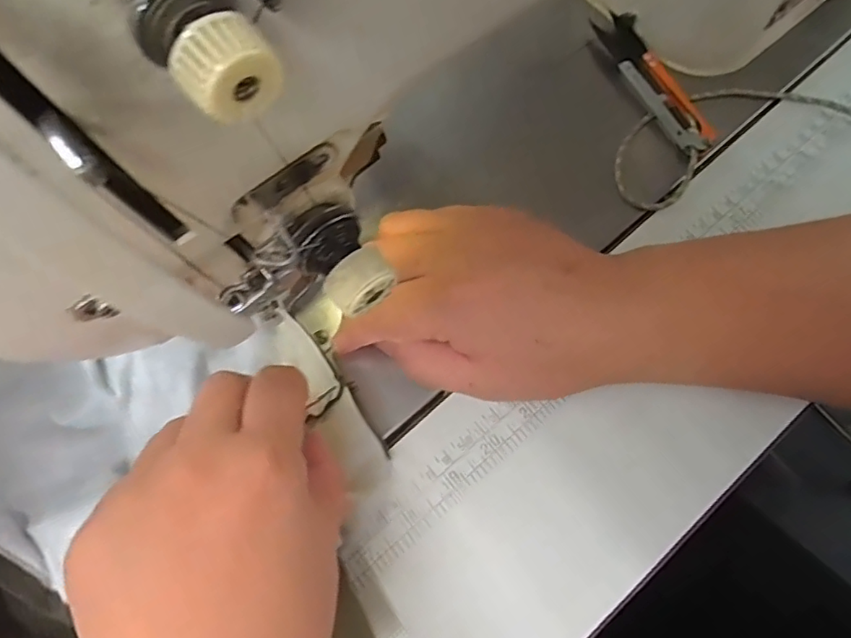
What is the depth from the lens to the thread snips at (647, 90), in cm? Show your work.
Edge pixels: (610, 13), (704, 151)
Actual size across the view ≈ 9.4 cm
Size in the image = √((704 − 610)² + (151 − 13)²) = 167 px
Focal length ≈ 570 px
Depth = focal length × actual size / size in the image = 570 × 9.4 / 167 = 32.1 cm
